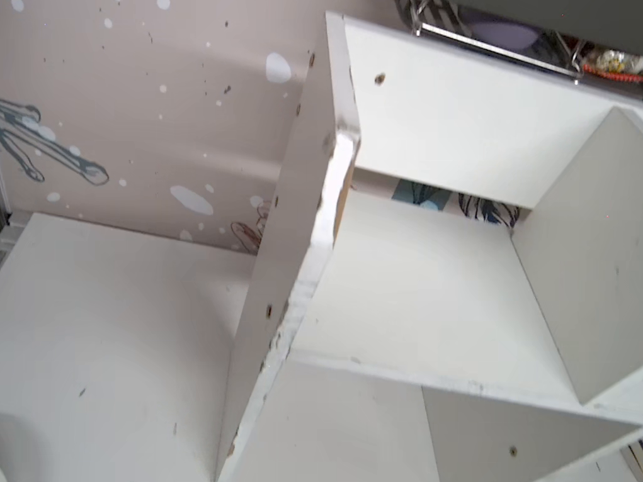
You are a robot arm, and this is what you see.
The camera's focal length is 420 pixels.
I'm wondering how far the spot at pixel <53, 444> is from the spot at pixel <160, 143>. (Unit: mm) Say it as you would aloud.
Three hundred forty millimetres
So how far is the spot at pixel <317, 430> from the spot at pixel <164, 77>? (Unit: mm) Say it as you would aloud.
Four hundred twelve millimetres
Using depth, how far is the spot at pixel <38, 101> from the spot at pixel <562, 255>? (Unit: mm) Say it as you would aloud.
Five hundred forty-six millimetres
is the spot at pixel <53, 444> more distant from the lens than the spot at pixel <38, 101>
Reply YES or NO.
NO
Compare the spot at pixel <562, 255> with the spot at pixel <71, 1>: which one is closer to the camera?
The spot at pixel <562, 255>
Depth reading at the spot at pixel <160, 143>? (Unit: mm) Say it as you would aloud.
Five hundred twenty-four millimetres
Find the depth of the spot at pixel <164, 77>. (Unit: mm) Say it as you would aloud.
Four hundred seventy-seven millimetres
